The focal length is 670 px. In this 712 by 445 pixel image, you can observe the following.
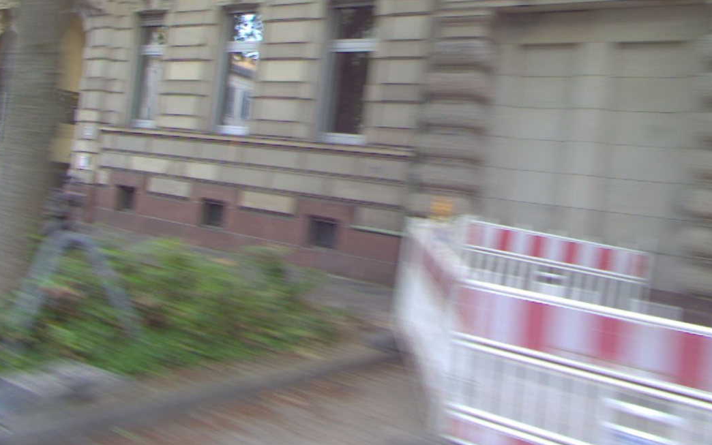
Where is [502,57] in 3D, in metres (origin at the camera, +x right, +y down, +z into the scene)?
(1.96, -2.12, 8.75)

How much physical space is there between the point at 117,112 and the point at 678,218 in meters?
10.7

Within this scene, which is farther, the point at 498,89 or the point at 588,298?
the point at 498,89

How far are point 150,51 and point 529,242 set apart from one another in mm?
9048

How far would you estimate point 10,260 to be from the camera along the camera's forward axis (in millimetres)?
4478

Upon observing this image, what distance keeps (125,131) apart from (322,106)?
4762 mm

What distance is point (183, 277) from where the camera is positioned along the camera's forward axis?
563 centimetres

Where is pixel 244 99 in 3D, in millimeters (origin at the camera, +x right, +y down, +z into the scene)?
(-2123, -2300, 13417)

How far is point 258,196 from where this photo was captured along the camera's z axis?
1115cm

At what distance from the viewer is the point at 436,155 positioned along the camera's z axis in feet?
29.3

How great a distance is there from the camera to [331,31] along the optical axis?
10.7 metres

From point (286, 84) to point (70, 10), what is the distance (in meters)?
6.53

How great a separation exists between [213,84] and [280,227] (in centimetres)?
311

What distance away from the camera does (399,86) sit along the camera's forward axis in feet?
31.2

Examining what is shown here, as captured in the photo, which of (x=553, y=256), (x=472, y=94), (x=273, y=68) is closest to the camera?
(x=553, y=256)

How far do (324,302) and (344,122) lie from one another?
8.48 m

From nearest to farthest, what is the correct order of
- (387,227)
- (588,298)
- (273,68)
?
(588,298) → (387,227) → (273,68)

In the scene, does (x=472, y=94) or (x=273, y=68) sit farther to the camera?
(x=273, y=68)

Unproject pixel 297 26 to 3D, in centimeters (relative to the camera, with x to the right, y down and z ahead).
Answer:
(-92, -300, 1085)

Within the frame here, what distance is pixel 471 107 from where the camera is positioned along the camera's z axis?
28.2ft

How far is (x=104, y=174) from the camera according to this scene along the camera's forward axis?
13966 mm

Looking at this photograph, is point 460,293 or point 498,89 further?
point 498,89

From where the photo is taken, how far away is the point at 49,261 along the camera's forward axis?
440 centimetres
